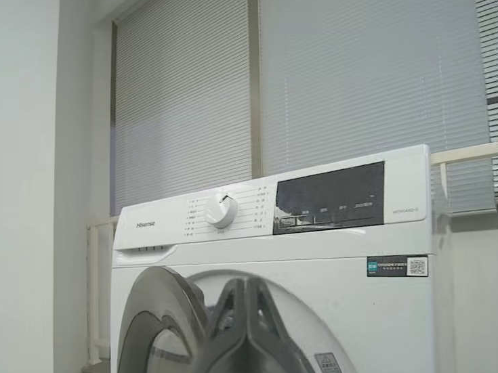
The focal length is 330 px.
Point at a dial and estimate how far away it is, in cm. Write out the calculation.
Pixel: (222, 206)
Opposite edges: (207, 201), (234, 219)
Apparent size = sqrt((234 - 207)^2 + (219 - 201)^2) = 32 px
Actual size: about 5.0 cm
Depth = focal length * actual size / apparent size = 330 * 5.0 / 32 = 51.6 cm
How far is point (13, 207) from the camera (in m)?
1.467
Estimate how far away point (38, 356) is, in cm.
149.8
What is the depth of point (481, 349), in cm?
85.7
